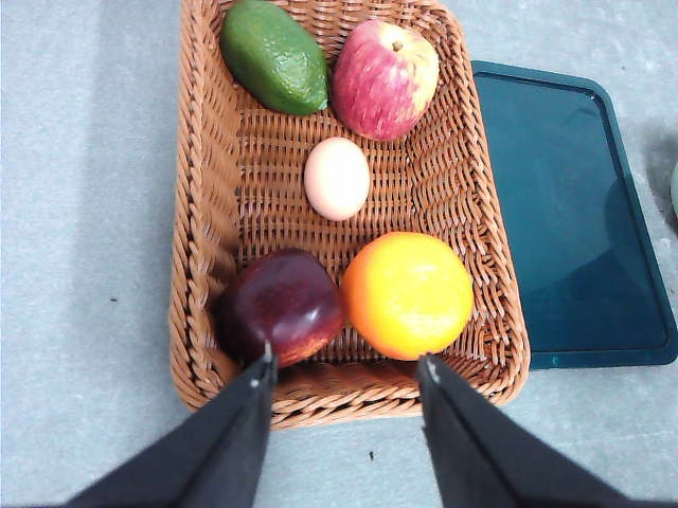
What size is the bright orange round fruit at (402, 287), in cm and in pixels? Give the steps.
Real size ≈ 7.3 cm
Opposite edges: (363, 248), (454, 339)
Size in pixels = √((454 − 363)² + (339 − 248)²) = 129 px
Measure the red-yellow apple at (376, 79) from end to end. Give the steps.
Real size ≈ 6.7 cm
Opposite edges: (335, 66), (431, 98)
Size in pixels = √((431 − 335)² + (98 − 66)²) = 101 px
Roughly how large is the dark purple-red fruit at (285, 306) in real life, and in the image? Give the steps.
Real size ≈ 6.8 cm
Opposite edges: (223, 349), (329, 276)
Size in pixels = √((329 − 223)² + (349 − 276)²) = 129 px
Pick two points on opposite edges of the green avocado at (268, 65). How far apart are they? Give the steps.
Real size ≈ 5.4 cm
Opposite edges: (246, 88), (304, 31)
Size in pixels = √((304 − 246)² + (88 − 31)²) = 81 px
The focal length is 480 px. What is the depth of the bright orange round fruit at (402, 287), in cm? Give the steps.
Depth = focal length × real size ÷ size in pixels = 480 × 7.3 ÷ 129 = 27.2 cm
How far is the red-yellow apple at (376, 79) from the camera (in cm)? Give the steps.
Depth = focal length × real size ÷ size in pixels = 480 × 6.7 ÷ 101 = 31.8 cm
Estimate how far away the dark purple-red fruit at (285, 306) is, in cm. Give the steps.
Depth = focal length × real size ÷ size in pixels = 480 × 6.8 ÷ 129 = 25.3 cm
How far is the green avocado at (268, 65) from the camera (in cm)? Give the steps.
Depth = focal length × real size ÷ size in pixels = 480 × 5.4 ÷ 81 = 32.0 cm
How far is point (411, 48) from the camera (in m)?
0.32
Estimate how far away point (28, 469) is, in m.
0.25
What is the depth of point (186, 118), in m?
0.27
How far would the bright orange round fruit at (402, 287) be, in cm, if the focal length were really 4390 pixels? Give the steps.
Depth = focal length × real size ÷ size in pixels = 4390 × 7.3 ÷ 129 = 248.4 cm
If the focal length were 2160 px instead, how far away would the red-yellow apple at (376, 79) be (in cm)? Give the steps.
Depth = focal length × real size ÷ size in pixels = 2160 × 6.7 ÷ 101 = 143.3 cm
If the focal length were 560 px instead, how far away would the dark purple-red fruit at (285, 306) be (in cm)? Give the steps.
Depth = focal length × real size ÷ size in pixels = 560 × 6.8 ÷ 129 = 29.5 cm
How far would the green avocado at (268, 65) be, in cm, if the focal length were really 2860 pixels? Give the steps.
Depth = focal length × real size ÷ size in pixels = 2860 × 5.4 ÷ 81 = 190.7 cm
